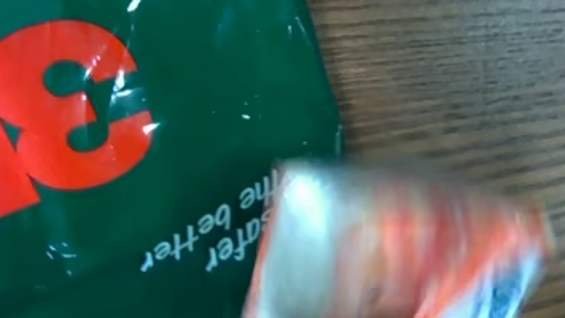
the spot at pixel column 91, row 102 camera distance	0.099 m
greater camera distance (the spot at pixel column 381, row 158, the spot at pixel column 255, row 121)	the spot at pixel column 381, row 158
spatial distance the spot at pixel column 381, row 158 to the spot at pixel column 280, row 69	0.039 m
the spot at pixel column 110, row 299 to the spot at pixel column 540, row 204 straight line	0.119 m
